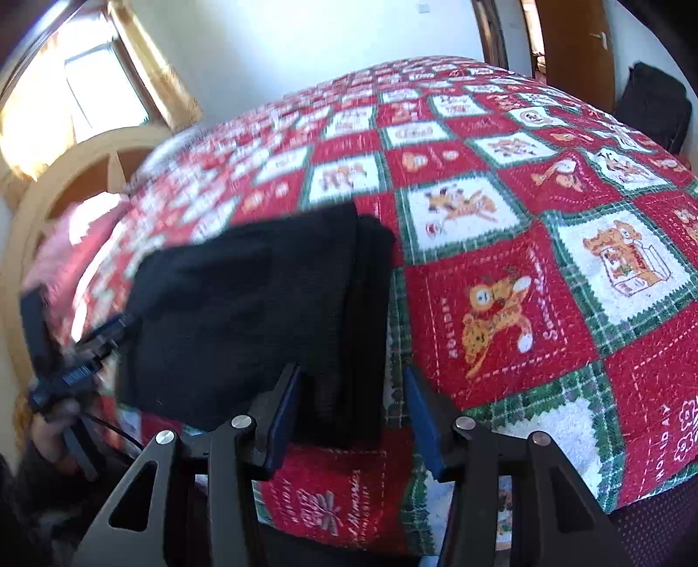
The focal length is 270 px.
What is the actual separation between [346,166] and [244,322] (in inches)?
8.64

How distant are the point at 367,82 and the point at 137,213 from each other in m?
0.866

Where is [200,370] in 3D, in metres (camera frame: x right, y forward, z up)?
(-0.093, 0.143, -0.044)

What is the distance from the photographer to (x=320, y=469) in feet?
0.382

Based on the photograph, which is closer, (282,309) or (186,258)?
(282,309)

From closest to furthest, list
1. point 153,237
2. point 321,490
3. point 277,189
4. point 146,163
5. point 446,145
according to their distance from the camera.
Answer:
point 321,490
point 446,145
point 277,189
point 153,237
point 146,163

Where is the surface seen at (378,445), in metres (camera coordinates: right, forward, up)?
(0.012, 0.112, -0.068)

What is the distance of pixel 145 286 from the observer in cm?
20.9

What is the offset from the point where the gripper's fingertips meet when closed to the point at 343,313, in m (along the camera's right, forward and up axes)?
(-0.005, 0.003, 0.030)

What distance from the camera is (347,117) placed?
0.415 m

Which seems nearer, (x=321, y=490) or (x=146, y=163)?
(x=321, y=490)

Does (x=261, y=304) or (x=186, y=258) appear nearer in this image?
(x=261, y=304)

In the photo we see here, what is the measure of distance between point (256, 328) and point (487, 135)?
12.74 inches

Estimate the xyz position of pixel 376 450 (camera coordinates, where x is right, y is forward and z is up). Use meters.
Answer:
(0.012, 0.111, -0.070)

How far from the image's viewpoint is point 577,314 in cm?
9.1

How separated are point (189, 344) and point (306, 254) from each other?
0.101 meters

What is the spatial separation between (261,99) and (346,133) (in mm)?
2226

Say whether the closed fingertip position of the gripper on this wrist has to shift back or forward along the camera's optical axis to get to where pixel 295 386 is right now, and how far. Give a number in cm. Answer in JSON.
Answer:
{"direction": "back", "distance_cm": 2.8}

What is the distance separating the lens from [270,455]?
0.064 m

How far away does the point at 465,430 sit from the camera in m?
0.069

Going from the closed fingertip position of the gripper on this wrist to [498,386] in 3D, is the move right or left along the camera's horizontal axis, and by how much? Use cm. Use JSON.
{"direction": "right", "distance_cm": 6.0}

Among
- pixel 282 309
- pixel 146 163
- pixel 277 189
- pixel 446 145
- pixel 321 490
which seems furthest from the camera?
pixel 146 163

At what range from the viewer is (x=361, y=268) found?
5.80 inches

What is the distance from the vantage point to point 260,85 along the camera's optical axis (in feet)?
5.484

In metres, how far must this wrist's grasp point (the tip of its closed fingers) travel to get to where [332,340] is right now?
0.020

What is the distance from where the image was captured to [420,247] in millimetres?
170

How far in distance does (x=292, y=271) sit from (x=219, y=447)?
0.359 feet
